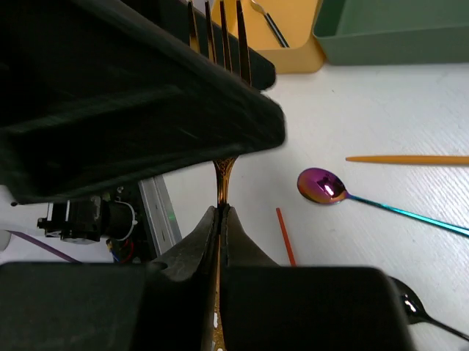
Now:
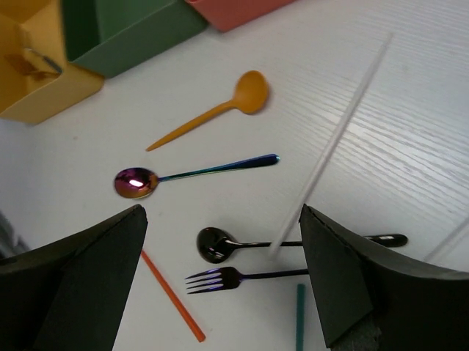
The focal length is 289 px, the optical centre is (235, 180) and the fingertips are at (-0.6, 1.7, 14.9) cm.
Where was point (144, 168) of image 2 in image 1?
[337, 177]
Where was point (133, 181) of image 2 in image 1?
[328, 187]
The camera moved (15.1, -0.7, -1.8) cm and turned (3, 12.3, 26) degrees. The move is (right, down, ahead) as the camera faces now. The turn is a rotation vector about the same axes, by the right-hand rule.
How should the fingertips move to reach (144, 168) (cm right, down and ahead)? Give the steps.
Same point in image 1: (337, 177)
Lens distortion: small
Without the rotation = (337, 177) rotated by (-3, -12.3, -26) degrees = (265, 163)
Disparity in x = 265 - 144 = 121 px
Pixels from centre = 265 - 235 = 30 px
Depth = (focal length * move right - pixels from centre * move ahead) / disparity = (289 * 15.1 - 30 * (-1.8)) / 121 = (4363.9 - (-54)) / 121 = 4417.9 / 121 = 36.5 cm
Right of the camera = (x - centre x) * depth / focal length = (144 - 235) * 36.5 / 289 = -11.5 cm
Down from the camera = (y - centre y) * depth / focal length = (168 - 180) * 36.5 / 289 = -1.5 cm
From the fingertips = (right, down, depth) - fingertips = (-11.5, -1.5, 36.5) - (-0.6, 1.7, 14.9) = (-10.9, -3.2, 21.6) cm
Would the fingertips close on that exact spot? no
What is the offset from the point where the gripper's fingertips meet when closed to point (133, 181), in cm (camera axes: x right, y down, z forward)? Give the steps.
Same point in image 1: (328, 187)
Lens distortion: small
Without the rotation = (328, 187) rotated by (-3, -12.3, -26) degrees = (262, 175)
Disparity in x = 262 - 133 = 129 px
Pixels from centre = 262 - 235 = 27 px
Depth = (focal length * move right - pixels from centre * move ahead) / disparity = (289 * 15.1 - 27 * (-1.8)) / 129 = (4363.9 - (-48.6)) / 129 = 4412.5 / 129 = 34.2 cm
Right of the camera = (x - centre x) * depth / focal length = (133 - 235) * 34.2 / 289 = -12.1 cm
Down from the camera = (y - centre y) * depth / focal length = (181 - 180) * 34.2 / 289 = 0.1 cm
From the fingertips = (right, down, depth) - fingertips = (-12.1, 0.1, 34.2) - (-0.6, 1.7, 14.9) = (-11.5, -1.6, 19.3) cm
Would the fingertips close on that exact spot? no
